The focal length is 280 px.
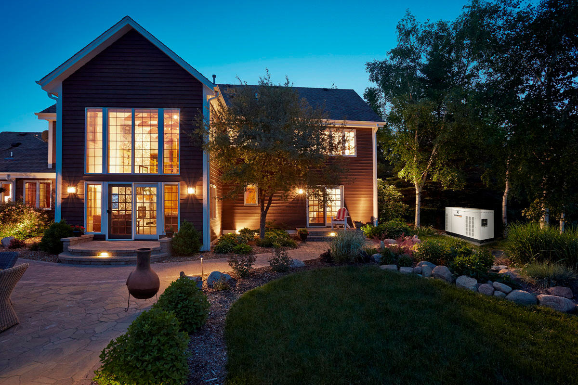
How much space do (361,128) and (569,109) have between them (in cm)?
676

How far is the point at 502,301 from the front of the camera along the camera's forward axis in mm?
4094

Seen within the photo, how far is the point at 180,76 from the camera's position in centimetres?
897

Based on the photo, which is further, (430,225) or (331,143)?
(430,225)

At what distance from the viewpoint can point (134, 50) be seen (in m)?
8.90

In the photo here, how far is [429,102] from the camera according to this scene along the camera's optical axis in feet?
40.6

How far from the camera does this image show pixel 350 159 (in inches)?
495

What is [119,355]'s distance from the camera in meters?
2.08

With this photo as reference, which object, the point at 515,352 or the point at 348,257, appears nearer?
the point at 515,352

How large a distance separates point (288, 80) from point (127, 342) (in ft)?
26.8

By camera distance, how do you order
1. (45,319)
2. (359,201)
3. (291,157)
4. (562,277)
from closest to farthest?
(45,319) → (562,277) → (291,157) → (359,201)

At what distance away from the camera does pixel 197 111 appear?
9.01 meters

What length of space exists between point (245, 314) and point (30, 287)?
4.73 m

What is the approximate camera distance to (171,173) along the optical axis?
9.00 metres

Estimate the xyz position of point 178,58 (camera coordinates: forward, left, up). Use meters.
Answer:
(8.66, 3.45, 4.20)

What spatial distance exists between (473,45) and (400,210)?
26.3 feet

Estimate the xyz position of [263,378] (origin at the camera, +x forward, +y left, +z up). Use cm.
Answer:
(241, 22, -162)

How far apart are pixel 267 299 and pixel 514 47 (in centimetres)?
1231

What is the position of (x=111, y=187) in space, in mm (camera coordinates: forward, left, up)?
(8914, 5705, 163)

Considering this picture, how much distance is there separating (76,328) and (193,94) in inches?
291

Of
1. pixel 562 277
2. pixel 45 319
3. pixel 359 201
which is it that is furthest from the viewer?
pixel 359 201

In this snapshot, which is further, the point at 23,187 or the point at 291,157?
the point at 23,187

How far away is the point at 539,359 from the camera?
272cm
